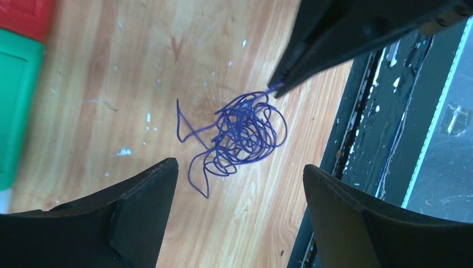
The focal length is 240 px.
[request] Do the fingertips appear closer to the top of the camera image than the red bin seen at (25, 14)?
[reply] no
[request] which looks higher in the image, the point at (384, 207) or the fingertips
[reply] the fingertips
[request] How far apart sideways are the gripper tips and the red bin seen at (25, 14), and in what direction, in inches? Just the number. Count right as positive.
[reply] -6.1
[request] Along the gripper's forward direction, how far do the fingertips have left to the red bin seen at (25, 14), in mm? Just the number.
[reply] 91
